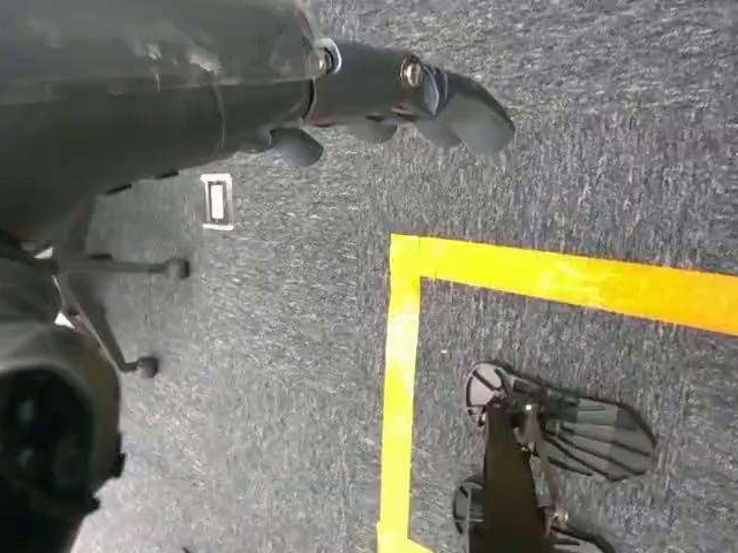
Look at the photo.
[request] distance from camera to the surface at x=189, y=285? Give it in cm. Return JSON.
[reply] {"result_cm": 104.7}
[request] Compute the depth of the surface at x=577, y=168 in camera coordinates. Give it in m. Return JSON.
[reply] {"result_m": 0.519}
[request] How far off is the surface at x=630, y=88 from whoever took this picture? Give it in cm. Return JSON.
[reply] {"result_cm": 47.6}
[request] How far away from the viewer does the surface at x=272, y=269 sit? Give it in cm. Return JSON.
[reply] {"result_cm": 87.1}
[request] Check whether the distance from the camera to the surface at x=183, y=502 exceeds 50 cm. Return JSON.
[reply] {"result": true}
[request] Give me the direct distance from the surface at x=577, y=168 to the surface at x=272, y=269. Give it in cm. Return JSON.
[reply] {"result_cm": 53.3}
